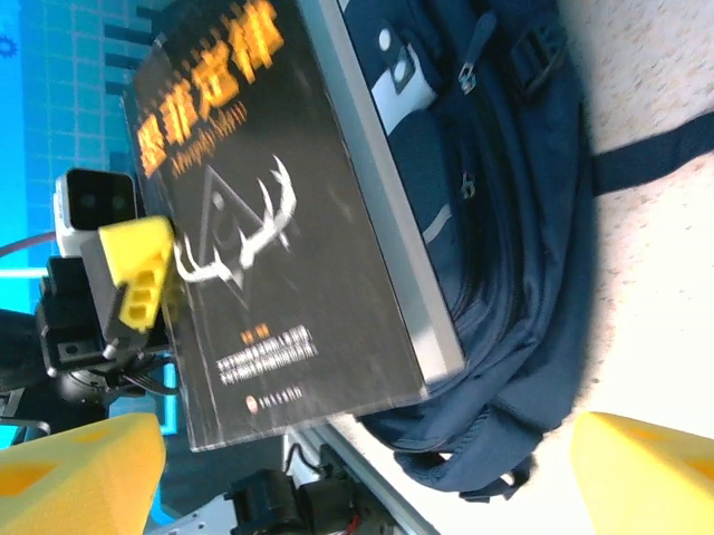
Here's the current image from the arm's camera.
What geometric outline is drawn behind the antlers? A triangle
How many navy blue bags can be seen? There is one navy blue bag.
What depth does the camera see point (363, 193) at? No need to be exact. ~16 cm
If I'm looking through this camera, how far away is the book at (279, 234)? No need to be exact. ~18 cm
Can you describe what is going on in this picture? A robot gripper with yellow fingertips is holding a dark book with an antler design on its cover. A navy blue bag lies on a pale speckled surface beside it. Yellow fingers also poke in at the bottom corners, and more robot hardware is visible on the left.
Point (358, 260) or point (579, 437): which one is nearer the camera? point (579, 437)
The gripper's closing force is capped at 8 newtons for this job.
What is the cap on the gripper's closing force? The closing force is capped at 8 newtons.
